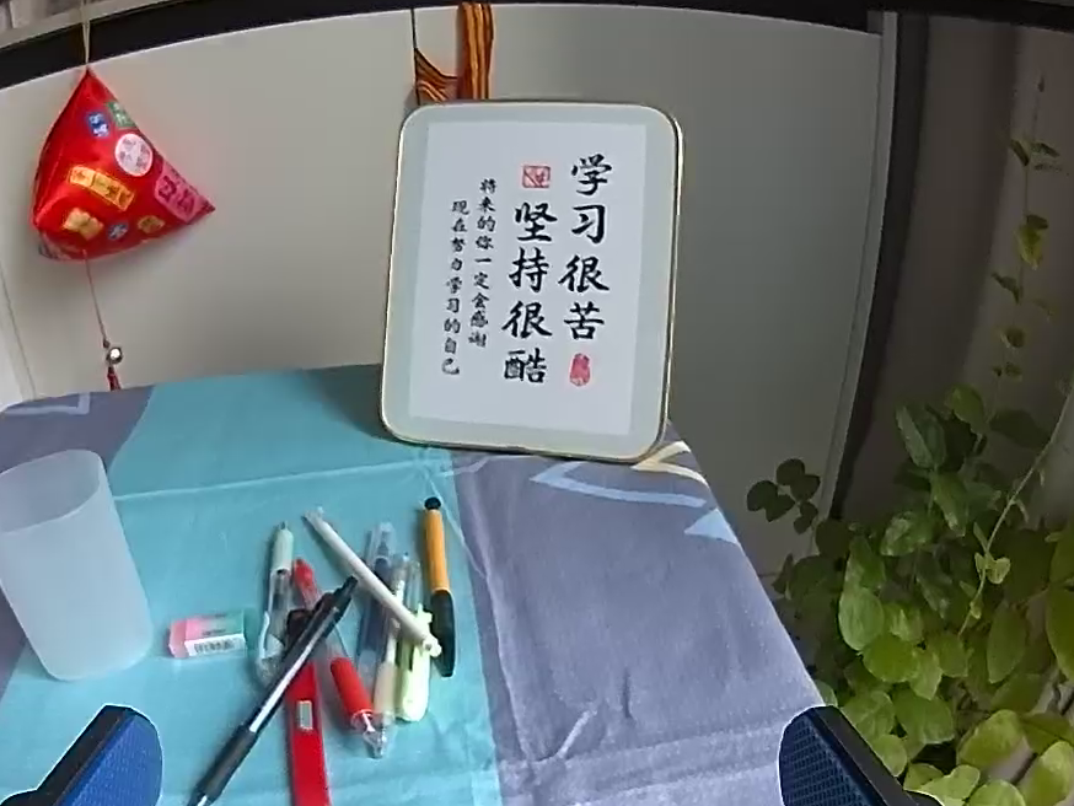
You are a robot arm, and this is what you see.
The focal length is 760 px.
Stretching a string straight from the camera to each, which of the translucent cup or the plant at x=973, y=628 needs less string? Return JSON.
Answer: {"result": "the translucent cup"}
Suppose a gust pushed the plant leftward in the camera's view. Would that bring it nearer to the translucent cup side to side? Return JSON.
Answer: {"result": "yes"}
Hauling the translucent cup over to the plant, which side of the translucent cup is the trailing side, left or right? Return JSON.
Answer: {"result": "left"}
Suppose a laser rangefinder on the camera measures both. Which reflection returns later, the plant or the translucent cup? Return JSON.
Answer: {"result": "the plant"}
